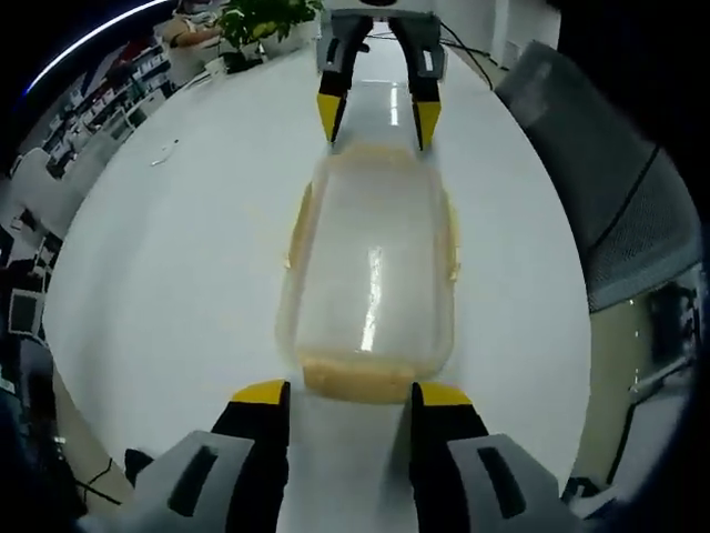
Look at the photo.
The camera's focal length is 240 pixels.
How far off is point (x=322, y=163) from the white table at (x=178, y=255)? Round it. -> 17 centimetres
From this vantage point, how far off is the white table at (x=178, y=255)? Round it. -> 18 centimetres
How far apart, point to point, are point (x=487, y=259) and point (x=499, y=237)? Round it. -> 3 centimetres
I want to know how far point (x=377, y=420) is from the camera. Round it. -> 12 centimetres
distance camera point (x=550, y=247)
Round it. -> 16 centimetres
